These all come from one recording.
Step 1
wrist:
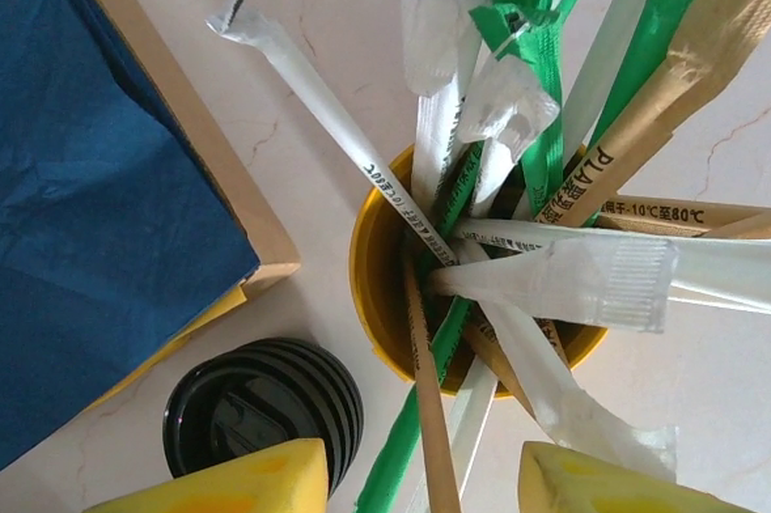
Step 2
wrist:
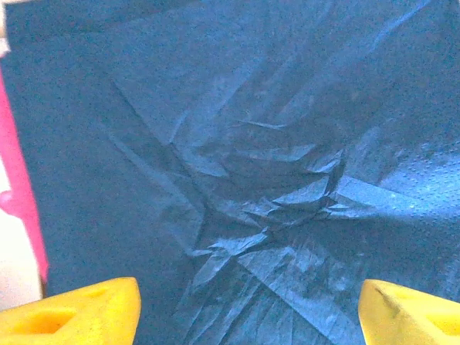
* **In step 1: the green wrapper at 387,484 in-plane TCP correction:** left by 1 cm, down by 4 cm
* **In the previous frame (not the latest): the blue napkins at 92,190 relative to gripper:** left by 16 cm, up by 0 cm, forward by 16 cm
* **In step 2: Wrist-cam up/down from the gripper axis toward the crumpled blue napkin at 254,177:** up
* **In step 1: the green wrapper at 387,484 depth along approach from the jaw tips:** 3 cm
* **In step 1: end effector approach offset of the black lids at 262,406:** 13 cm
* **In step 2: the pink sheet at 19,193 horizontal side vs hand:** left
